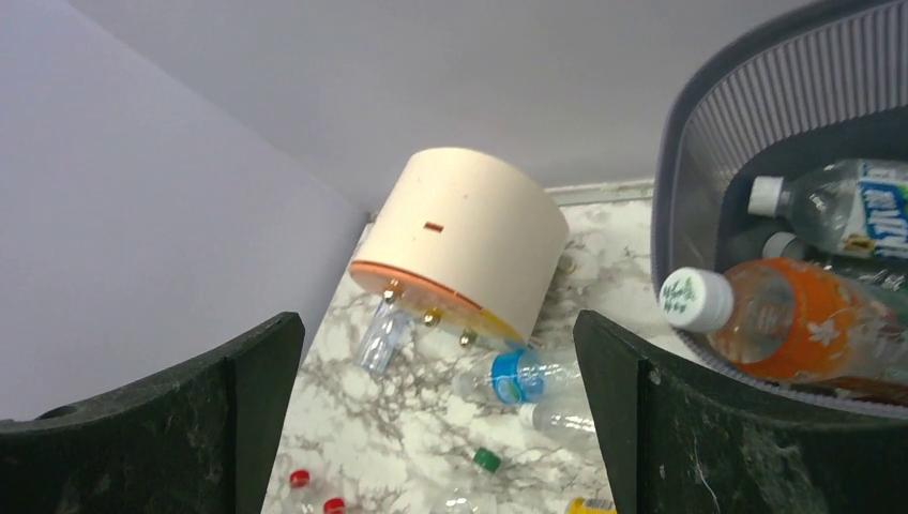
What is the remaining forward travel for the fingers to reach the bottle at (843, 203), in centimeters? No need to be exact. 15
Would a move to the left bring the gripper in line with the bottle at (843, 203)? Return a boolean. False
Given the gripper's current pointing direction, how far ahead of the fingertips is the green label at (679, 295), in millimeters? 46
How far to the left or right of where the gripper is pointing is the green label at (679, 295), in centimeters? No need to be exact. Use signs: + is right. +11
